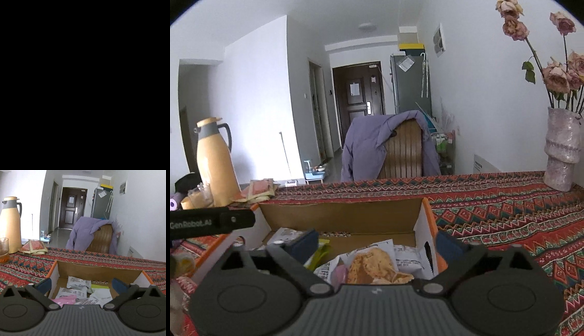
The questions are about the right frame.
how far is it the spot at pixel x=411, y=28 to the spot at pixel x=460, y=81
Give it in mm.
2342 millimetres
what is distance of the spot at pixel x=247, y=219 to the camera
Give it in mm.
156 millimetres
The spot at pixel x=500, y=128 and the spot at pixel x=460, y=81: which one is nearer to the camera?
the spot at pixel x=500, y=128
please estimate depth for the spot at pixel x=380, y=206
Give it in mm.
316 millimetres
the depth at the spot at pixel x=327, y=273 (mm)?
165 millimetres
